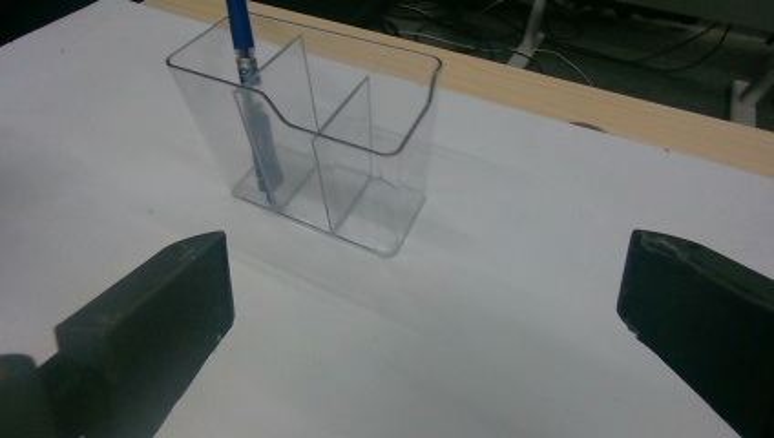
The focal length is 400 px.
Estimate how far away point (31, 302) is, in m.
0.225
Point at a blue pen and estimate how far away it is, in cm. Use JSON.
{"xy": [269, 177], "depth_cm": 23.3}
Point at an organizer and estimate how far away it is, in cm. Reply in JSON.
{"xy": [300, 172], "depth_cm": 21.2}
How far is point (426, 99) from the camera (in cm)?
20.6
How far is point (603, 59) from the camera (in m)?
1.527
